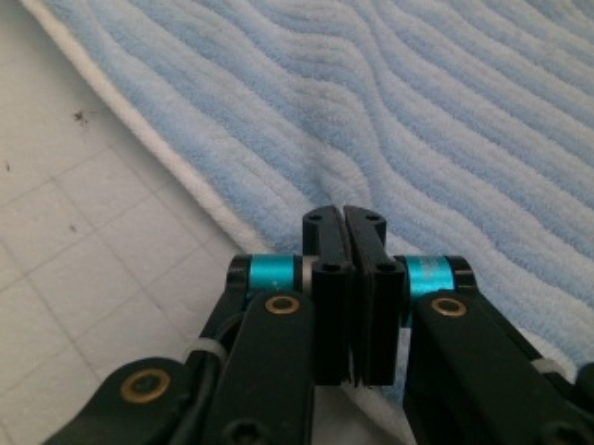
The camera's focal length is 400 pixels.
From the camera, how far is the towel near (464, 119) in meters? Answer in JSON.
=> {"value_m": 0.153}
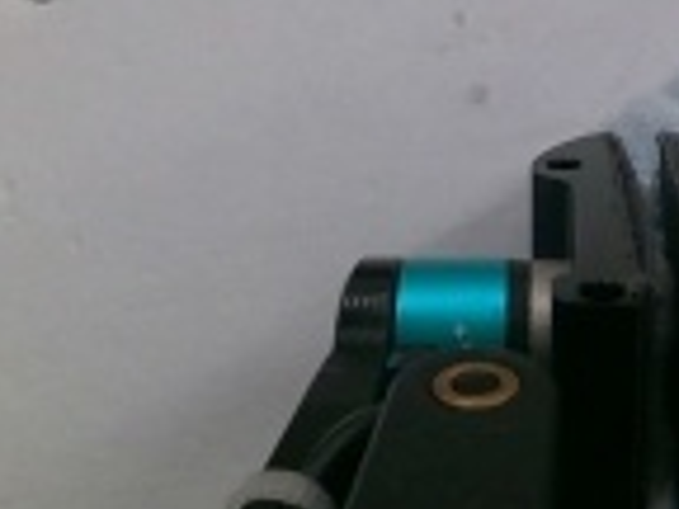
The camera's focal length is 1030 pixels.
From the camera, how far is point (601, 124) in meters? Answer in JSON.
=> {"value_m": 0.123}
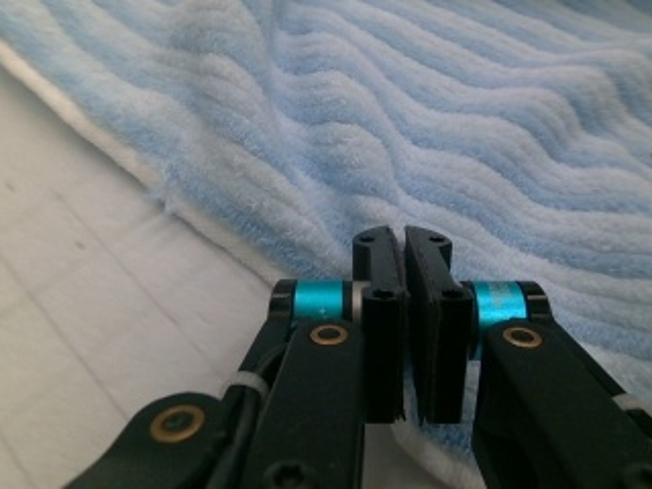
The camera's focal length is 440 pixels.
From the camera, how far is the towel near (483, 123) in meters? Answer in JSON.
=> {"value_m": 0.148}
